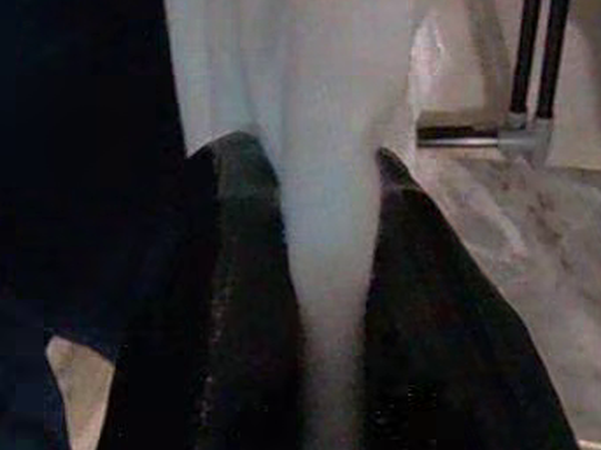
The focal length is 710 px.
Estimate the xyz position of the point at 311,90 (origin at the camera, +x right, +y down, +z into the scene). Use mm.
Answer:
(1, -13, 67)

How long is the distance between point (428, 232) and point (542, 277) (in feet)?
2.367

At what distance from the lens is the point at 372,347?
63 millimetres

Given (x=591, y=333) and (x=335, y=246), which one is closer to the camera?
(x=335, y=246)

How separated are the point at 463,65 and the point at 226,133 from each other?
0.808m

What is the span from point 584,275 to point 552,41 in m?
0.239

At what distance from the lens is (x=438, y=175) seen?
80.9cm

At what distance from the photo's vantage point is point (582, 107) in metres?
0.825

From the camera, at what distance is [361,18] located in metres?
0.069

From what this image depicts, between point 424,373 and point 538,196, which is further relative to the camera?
point 538,196

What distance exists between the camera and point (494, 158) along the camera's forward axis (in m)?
0.811

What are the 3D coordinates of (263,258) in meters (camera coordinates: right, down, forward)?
(-0.003, 0.003, 0.063)

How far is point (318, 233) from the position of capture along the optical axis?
6.4 cm

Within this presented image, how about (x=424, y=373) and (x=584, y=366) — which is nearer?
(x=424, y=373)

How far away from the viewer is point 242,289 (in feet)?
0.200

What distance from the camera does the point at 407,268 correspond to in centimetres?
6.4

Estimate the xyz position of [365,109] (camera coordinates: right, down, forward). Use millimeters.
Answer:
(6, -11, 67)

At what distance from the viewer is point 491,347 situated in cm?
6.4
